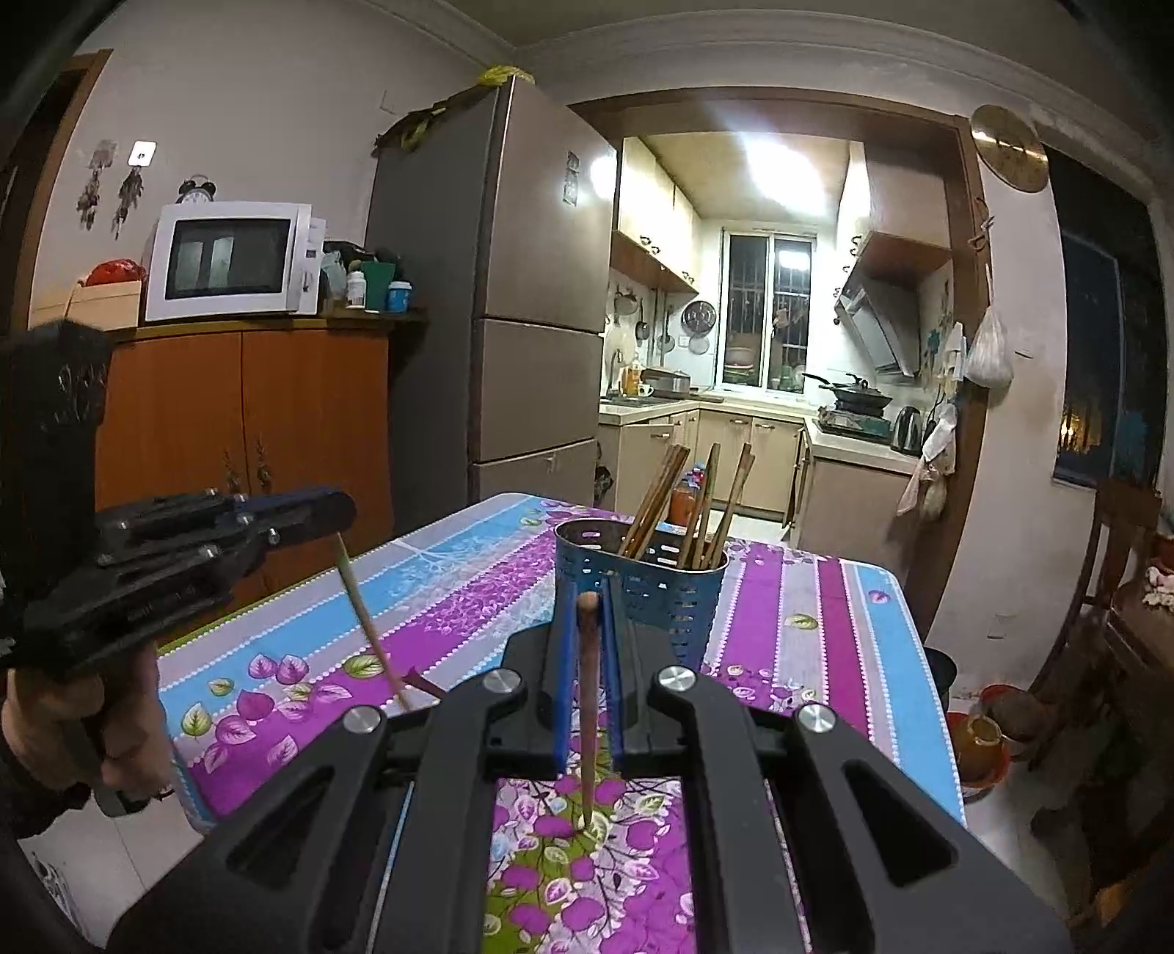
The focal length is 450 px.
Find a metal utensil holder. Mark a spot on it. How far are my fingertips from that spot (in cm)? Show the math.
Where the fingertips would meet: pixel (592, 609), depth ~ 12.9 cm
Metal utensil holder: pixel (666, 597), depth ~ 34.2 cm
Forward = object depth - fingertip depth = 34.2 - 12.9 = 21.3 cm
Right of the fingertips ~ 6.0 cm
Down from the fingertips ~ 5.1 cm
Total distance = sqrt(forward**2 + right**2 + down**2) = sqrt(21.3**2 + 6.0**2 + 5.1**2) = 22.7 cm
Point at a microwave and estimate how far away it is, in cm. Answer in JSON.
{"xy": [234, 263], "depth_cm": 59.0}
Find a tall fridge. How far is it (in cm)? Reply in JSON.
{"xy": [495, 220], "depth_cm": 90.3}
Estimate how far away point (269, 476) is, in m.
0.791
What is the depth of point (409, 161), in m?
1.024
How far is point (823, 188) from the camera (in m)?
2.104
